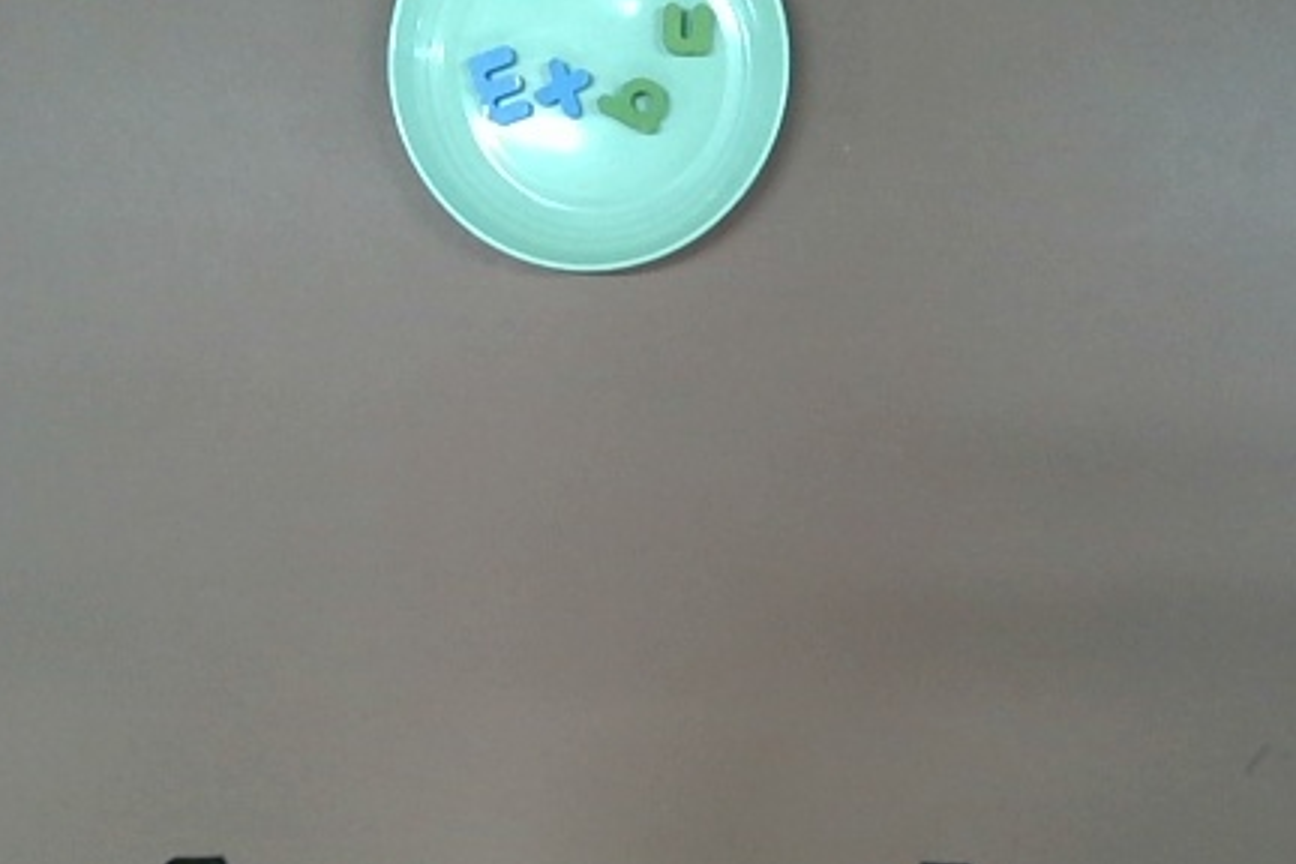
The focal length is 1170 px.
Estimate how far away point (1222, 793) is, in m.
0.653
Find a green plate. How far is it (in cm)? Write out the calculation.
Location: (592, 28)
Opposite edges: (391, 61), (787, 61)
Apparent size = 787 - 391 = 396 px
True size ≈ 19.8 cm
Distance = focal length × true size / apparent size = 1170 × 19.8 / 396 = 58.5 cm
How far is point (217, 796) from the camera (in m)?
0.681
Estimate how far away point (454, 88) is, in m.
0.596
